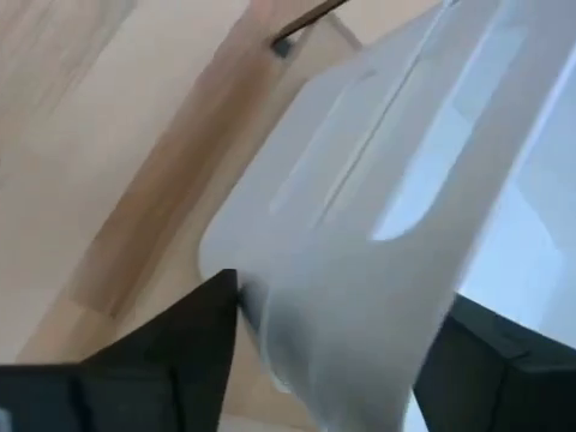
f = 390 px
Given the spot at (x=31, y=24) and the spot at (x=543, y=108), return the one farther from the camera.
spot at (x=31, y=24)

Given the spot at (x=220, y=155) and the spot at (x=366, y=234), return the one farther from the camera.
spot at (x=220, y=155)

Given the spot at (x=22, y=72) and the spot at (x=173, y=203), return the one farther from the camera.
spot at (x=173, y=203)

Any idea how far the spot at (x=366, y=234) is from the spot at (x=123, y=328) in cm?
15.3

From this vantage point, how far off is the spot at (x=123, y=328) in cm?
19.2

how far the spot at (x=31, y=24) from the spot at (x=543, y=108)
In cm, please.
20.1

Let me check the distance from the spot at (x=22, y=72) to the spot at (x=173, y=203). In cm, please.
9.2

